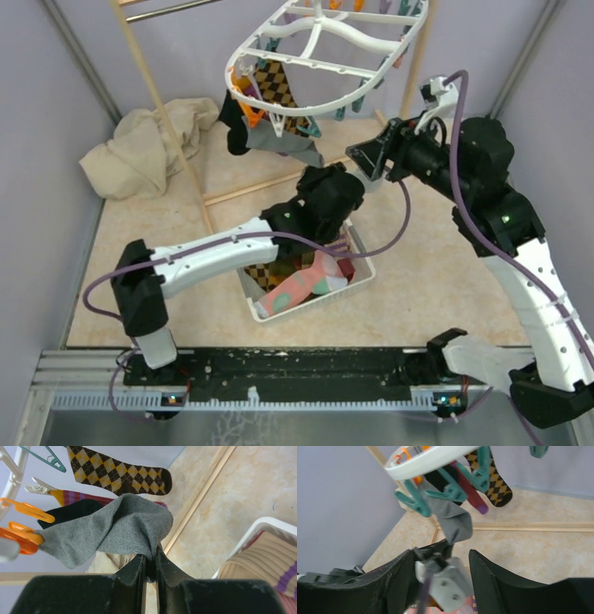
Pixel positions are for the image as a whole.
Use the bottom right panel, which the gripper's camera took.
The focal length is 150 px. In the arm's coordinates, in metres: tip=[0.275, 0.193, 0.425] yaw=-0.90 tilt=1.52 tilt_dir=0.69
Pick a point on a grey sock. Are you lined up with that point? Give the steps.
Grey sock: at (456, 523)
Spot straight below the gripper: (448, 559)
Offset right in the picture: about -0.017 m, ignoring height (the point only appears right of the landing spot because of the viewpoint)
Offset up in the picture: about 0.127 m
Picture right, in the arm's axes = (cos(yaw), sin(yaw)) = (cos(-0.90), sin(-0.90)) = (0.622, -0.783)
Picture up, in the arm's axes = (-sin(yaw), cos(yaw)) = (0.783, 0.622)
Move = offset right * picture right + offset up * picture up = -0.017 * (0.622, -0.783) + 0.127 * (0.783, 0.622) = (0.089, 0.092) m
Target = tip + move = (0.275, 0.193) + (0.089, 0.092) = (0.364, 0.285) m
Length of the move = sqrt(0.089^2 + 0.092^2) = 0.128 m
Lined up (within 0.02 m)? 0.128 >= 0.02, so no
